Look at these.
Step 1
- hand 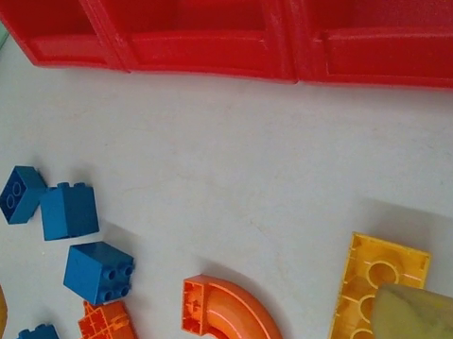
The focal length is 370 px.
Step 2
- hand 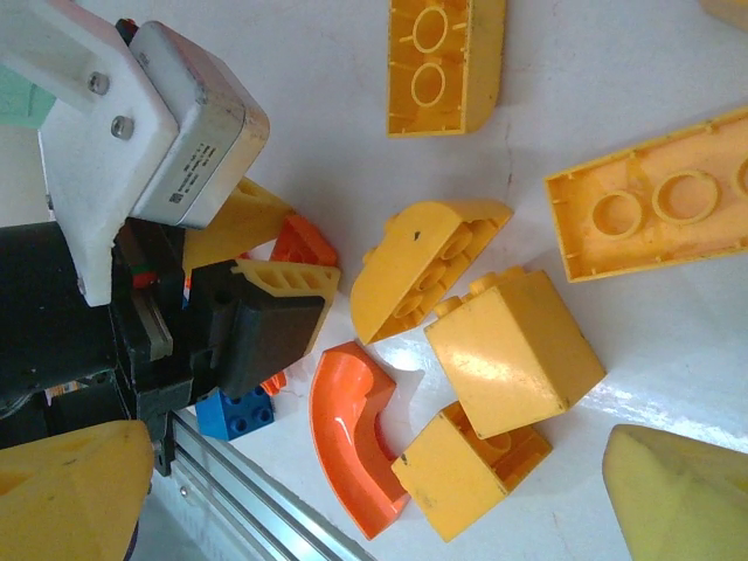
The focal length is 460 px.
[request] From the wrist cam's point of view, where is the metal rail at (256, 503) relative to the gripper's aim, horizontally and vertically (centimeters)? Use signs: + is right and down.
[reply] [-8.4, 21.2]
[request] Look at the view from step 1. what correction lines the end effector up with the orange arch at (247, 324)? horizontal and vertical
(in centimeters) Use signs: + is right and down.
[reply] [3.4, 10.2]
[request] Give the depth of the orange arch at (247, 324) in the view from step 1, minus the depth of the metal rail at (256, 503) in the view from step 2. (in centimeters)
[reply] -11.1
